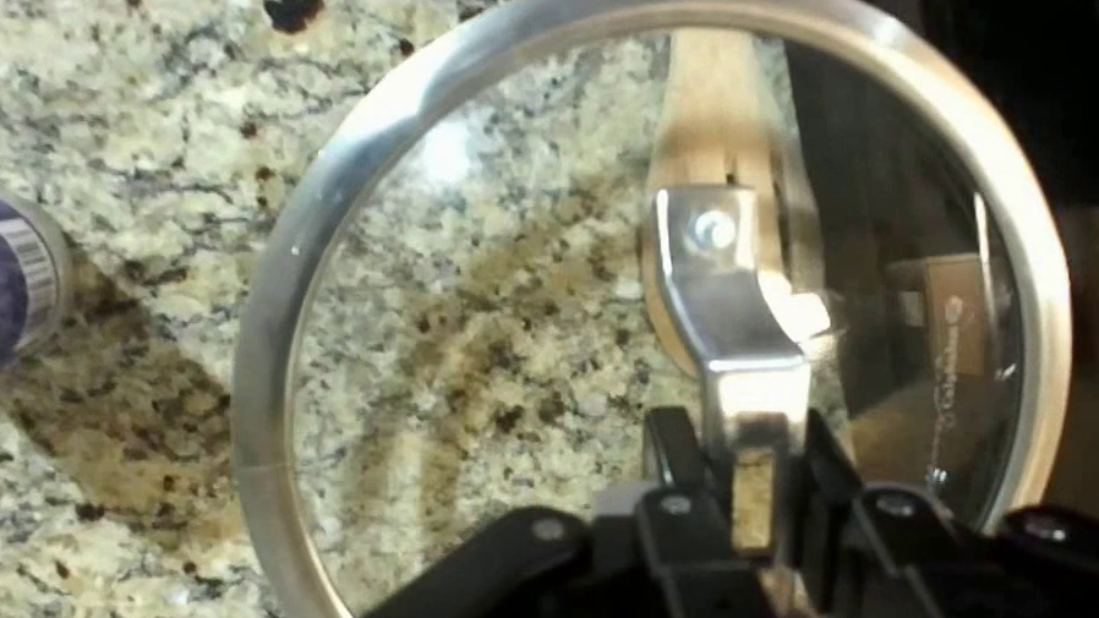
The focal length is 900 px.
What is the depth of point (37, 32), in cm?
22.0
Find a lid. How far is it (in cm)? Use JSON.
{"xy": [460, 360], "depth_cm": 25.9}
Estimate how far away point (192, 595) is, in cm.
25.3
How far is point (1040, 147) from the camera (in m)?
0.248
